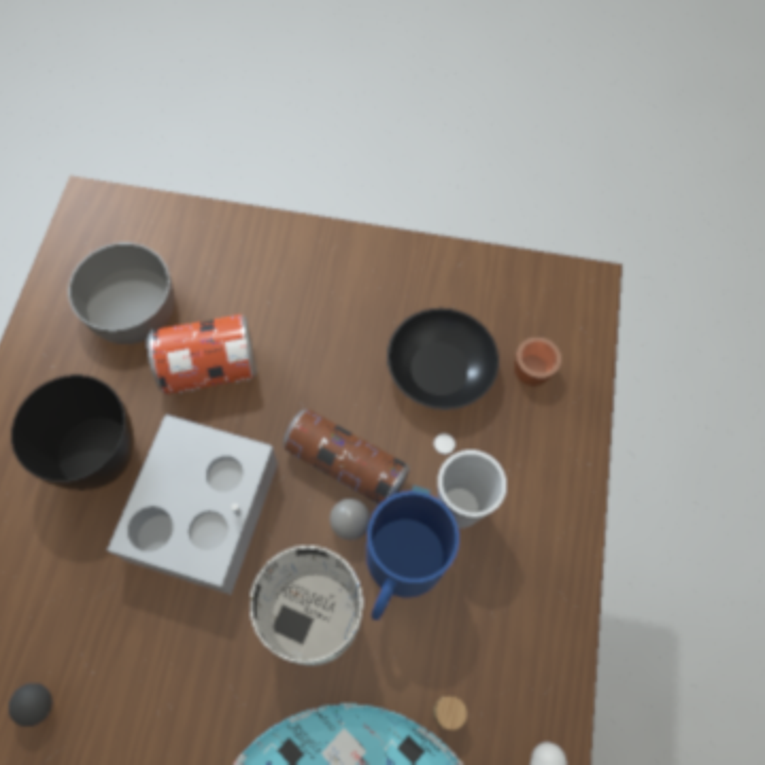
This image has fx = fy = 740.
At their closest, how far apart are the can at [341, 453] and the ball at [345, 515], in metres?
roughly 0.008 meters

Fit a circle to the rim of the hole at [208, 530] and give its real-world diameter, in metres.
roughly 0.040 meters

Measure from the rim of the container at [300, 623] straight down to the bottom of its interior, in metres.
roughly 0.134 meters

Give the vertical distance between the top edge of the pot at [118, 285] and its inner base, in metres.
roughly 0.047 meters

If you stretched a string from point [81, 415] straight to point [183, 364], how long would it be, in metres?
roughly 0.141 meters

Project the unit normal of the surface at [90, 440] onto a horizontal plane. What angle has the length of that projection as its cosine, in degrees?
roughly 90°

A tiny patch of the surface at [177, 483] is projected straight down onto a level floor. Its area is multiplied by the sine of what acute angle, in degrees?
roughly 90°

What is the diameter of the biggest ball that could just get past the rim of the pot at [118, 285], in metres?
roughly 0.114 meters

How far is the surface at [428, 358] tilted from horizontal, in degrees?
roughly 1°

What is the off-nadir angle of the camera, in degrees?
roughly 23°

